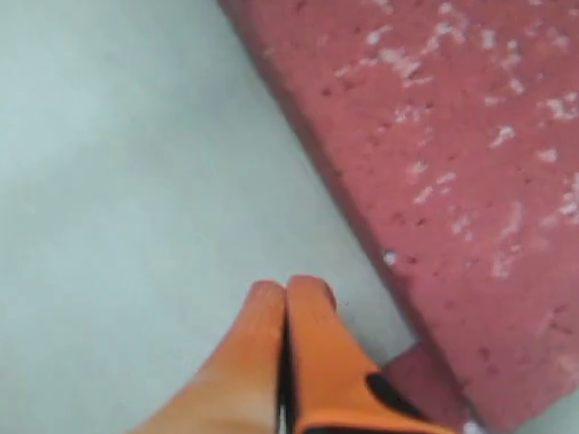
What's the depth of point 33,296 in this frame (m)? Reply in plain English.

The distance between the lens and point 33,296 is 0.154 m.

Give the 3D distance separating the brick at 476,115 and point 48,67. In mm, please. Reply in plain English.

The brick at 476,115 and point 48,67 are 107 mm apart.

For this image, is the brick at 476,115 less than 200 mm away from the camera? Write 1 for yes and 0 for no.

1

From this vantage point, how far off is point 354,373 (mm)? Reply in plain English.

The distance between the lens and point 354,373 is 83 mm.

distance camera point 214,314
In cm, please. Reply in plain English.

The distance between the lens and point 214,314 is 15.7 cm.

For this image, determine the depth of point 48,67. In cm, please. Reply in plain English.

In camera coordinates, point 48,67 has a depth of 14.6 cm.

